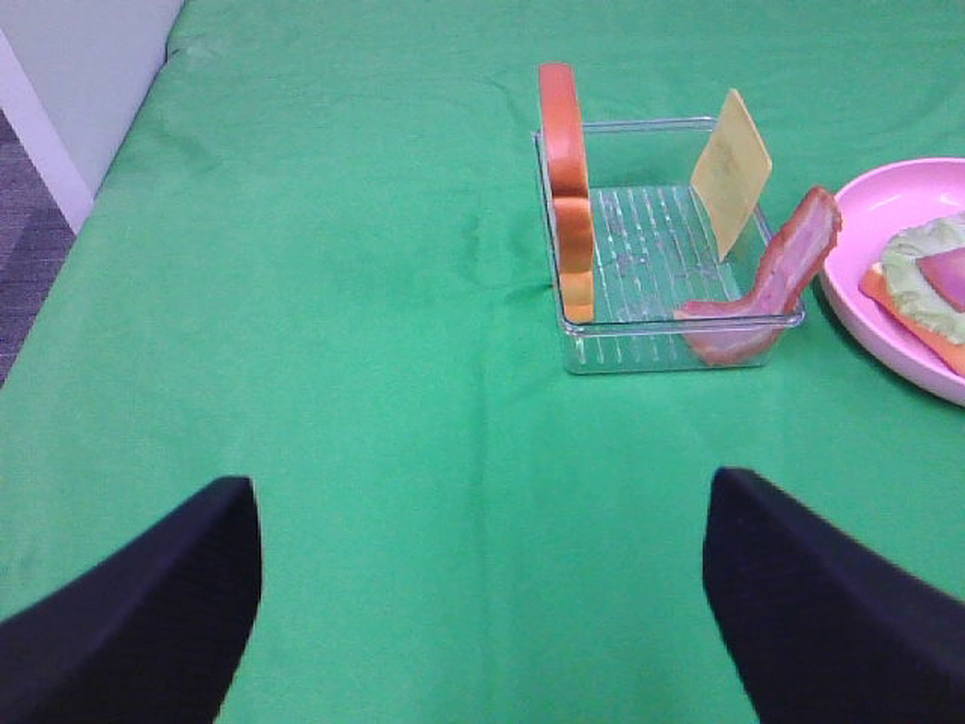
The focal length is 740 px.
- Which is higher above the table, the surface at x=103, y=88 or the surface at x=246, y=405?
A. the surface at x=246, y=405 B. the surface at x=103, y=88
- B. the surface at x=103, y=88
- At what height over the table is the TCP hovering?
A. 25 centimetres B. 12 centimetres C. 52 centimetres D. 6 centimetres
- A. 25 centimetres
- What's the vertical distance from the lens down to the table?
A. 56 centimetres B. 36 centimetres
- B. 36 centimetres
